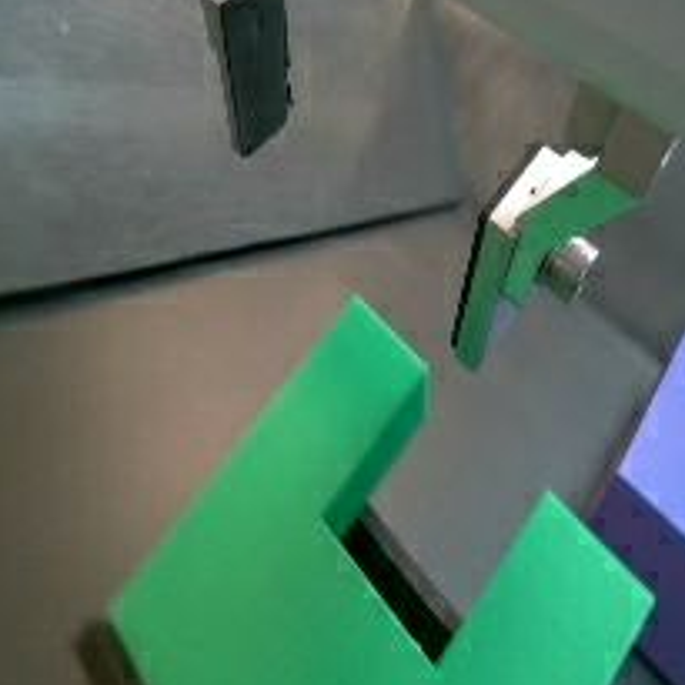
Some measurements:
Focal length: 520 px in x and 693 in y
<question>camera to the spot at [452, 663] distance pls</question>
<answer>~4.9in.</answer>
<question>Looking at this photo, what's the depth of the spot at [456, 225]?</question>
<answer>~21.2in.</answer>
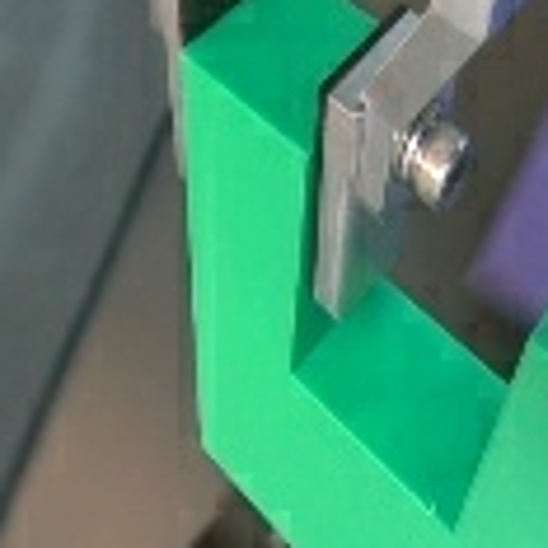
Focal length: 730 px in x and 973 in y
<question>camera to the spot at [39, 269] distance pls</question>
<answer>~19.6in.</answer>
<question>Looking at this photo, what's the depth of the spot at [91, 461]?</question>
<answer>~19.9in.</answer>
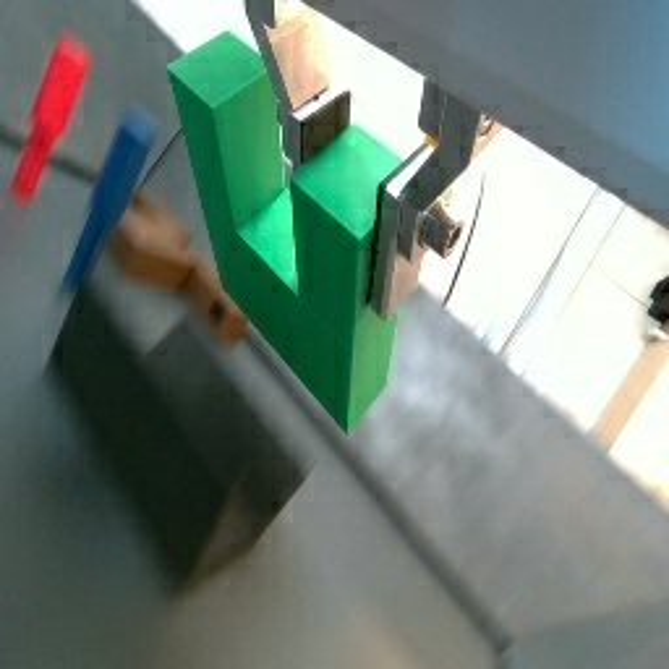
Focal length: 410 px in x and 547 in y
<question>camera to the spot at [105, 492] distance pls</question>
<answer>~7.2in.</answer>
<question>Looking at this photo, what's the depth of the spot at [19, 61]?</question>
<answer>~15.8in.</answer>
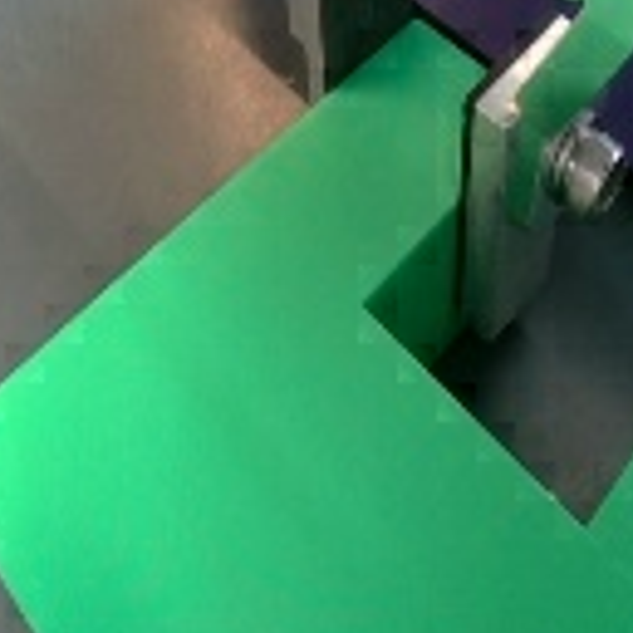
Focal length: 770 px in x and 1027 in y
<question>camera to the spot at [208, 130] distance pls</question>
<answer>~7.2in.</answer>
<question>Looking at this photo, what's the depth of the spot at [36, 228]?</question>
<answer>~6.8in.</answer>
